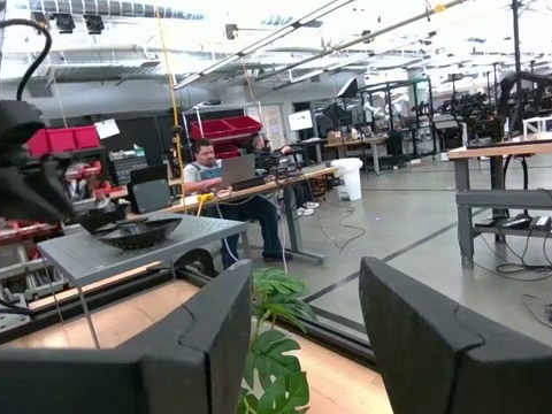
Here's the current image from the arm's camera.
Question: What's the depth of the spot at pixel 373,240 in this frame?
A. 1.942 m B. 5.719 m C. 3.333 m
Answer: C

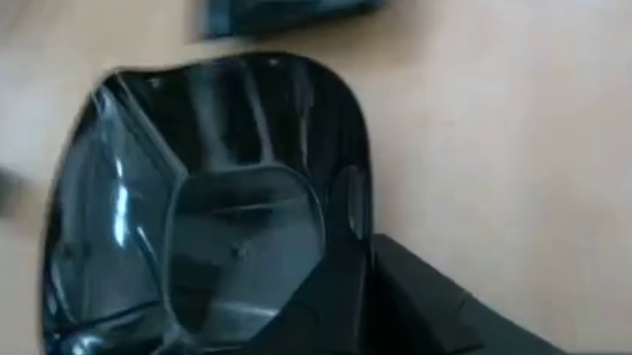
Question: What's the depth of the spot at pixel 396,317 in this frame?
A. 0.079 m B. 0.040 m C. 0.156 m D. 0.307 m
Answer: A

